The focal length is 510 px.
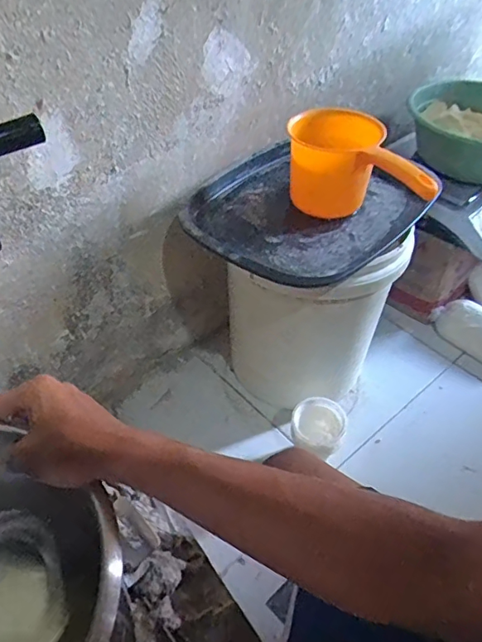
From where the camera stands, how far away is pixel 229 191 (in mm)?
818

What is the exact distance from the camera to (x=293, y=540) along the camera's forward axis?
1.139 feet

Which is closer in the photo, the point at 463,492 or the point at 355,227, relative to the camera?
the point at 355,227

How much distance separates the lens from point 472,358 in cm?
109.6

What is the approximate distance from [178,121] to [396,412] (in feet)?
2.137

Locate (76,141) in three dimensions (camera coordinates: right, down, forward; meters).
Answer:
(-0.209, -0.229, 0.650)

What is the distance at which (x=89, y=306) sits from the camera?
0.805 m

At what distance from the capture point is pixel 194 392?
99.8cm

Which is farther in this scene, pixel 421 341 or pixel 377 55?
pixel 421 341

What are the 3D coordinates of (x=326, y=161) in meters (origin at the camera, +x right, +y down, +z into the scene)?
(0.123, -0.230, 0.735)

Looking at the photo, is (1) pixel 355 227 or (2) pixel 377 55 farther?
(2) pixel 377 55

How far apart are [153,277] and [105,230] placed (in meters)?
0.147

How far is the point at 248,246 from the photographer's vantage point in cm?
73.3

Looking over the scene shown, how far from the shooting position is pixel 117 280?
2.675ft

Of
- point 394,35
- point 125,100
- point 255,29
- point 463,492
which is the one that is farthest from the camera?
point 394,35

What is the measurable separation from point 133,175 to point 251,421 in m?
0.486

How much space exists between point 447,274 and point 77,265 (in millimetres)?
756

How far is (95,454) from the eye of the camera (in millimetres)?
354

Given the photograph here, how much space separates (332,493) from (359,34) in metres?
0.879

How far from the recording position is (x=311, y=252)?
718mm

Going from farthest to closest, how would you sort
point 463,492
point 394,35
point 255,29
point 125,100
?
1. point 394,35
2. point 463,492
3. point 255,29
4. point 125,100

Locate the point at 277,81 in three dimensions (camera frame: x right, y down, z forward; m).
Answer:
(0.061, -0.395, 0.841)

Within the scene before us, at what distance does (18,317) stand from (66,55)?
0.351m
